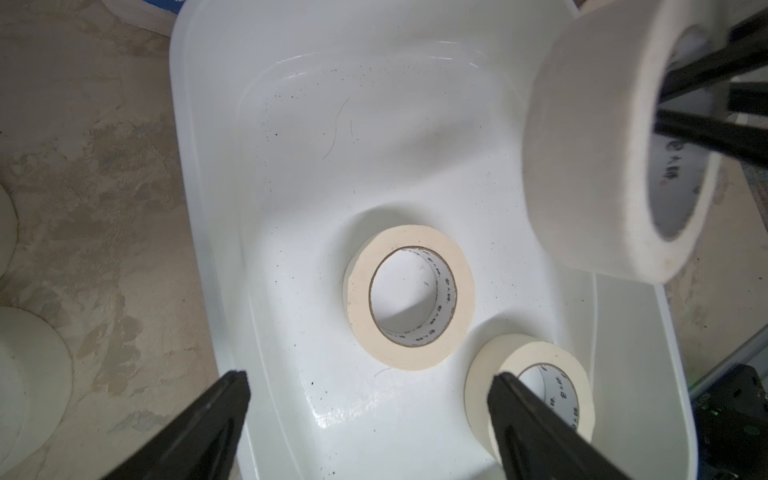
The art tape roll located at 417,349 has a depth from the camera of 222 mm.
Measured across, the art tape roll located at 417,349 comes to 111 mm.
